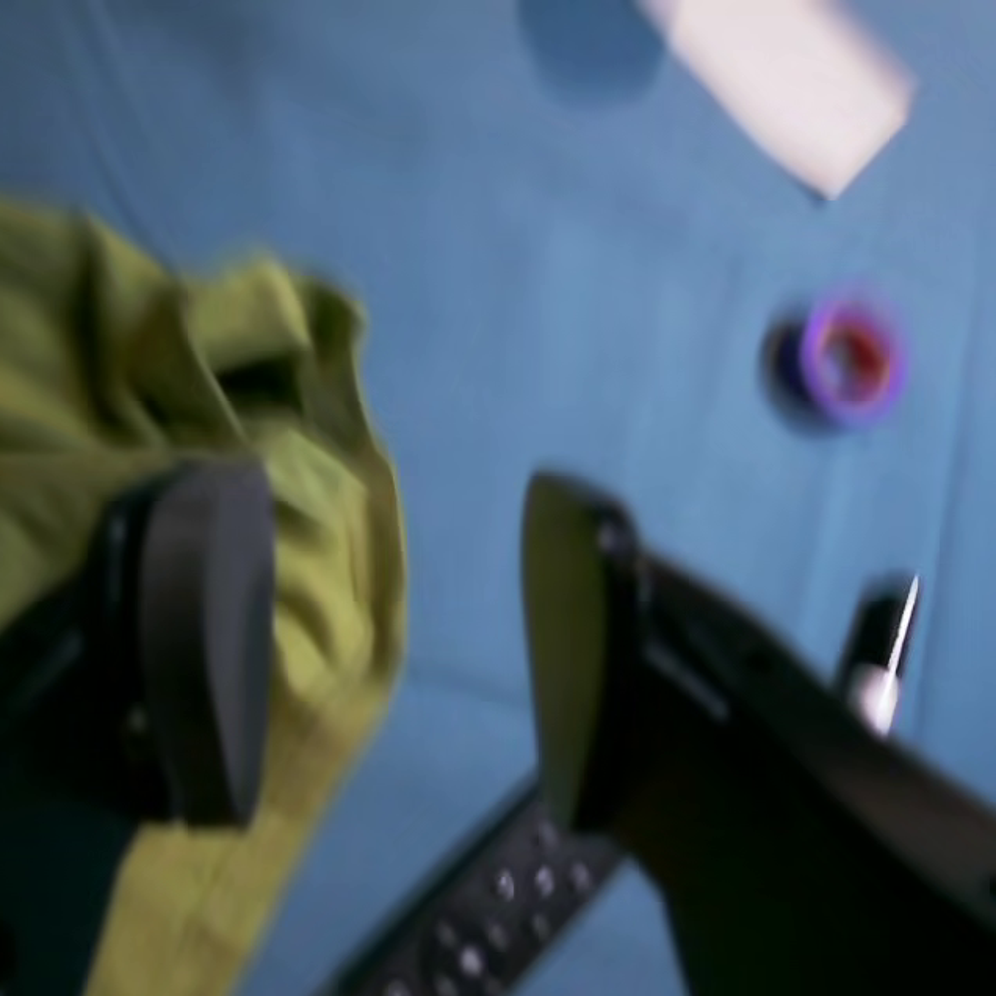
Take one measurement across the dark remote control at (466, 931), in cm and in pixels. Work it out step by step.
Real size ≈ 3.9 cm
Endpoints: (423, 891), (519, 981)
Apparent size = √((519 - 423)² + (981 - 891)²) = 132 px
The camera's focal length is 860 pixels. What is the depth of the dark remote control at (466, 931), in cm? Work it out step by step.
Distance = focal length × real size / apparent size = 860 × 3.9 / 132 = 25.4 cm
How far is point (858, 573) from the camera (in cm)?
33.6
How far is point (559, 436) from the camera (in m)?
0.302
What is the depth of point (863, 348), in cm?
34.5
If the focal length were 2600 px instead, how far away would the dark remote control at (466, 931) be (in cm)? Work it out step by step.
Distance = focal length × real size / apparent size = 2600 × 3.9 / 132 = 76.8 cm
